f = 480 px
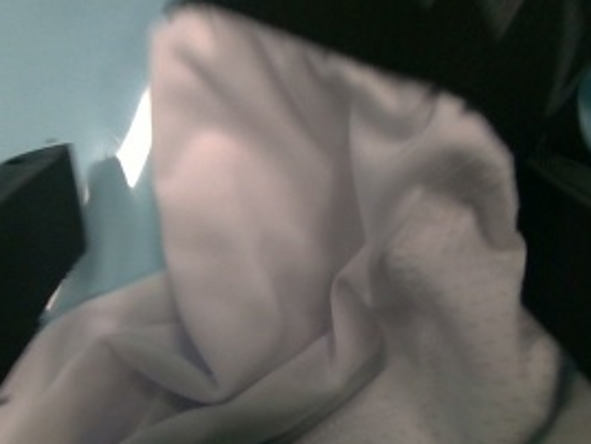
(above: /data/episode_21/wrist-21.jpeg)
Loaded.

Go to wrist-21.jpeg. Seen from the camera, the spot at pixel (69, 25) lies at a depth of 0.10 m.
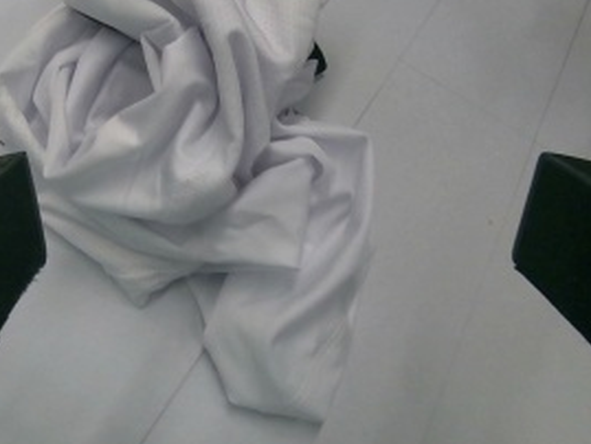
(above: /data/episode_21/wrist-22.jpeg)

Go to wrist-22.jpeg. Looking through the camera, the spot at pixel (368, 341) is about 0.21 m away.
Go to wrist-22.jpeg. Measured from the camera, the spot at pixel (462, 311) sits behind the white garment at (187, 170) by 0.07 m.
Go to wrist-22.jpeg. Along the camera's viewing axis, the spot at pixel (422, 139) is 0.27 m out.
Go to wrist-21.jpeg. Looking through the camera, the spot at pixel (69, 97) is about 0.10 m away.
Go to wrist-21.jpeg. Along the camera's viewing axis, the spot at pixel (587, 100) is 0.10 m out.
